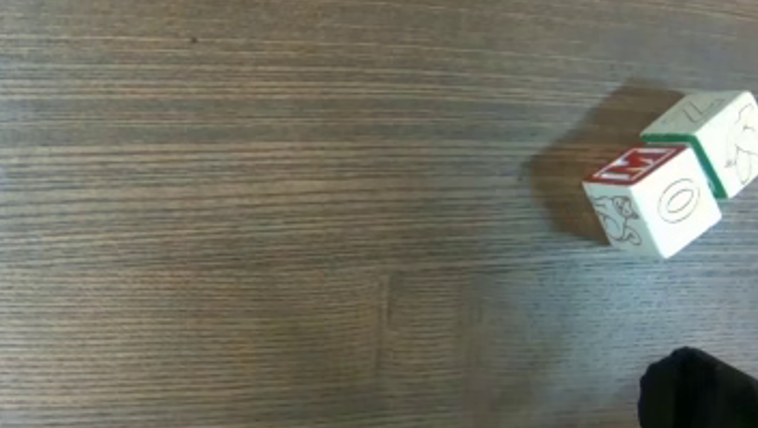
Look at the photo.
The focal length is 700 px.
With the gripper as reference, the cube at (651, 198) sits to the right.
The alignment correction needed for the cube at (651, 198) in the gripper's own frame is 11.4 cm to the right and 5.3 cm down.
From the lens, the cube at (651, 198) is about 24.3 cm away.
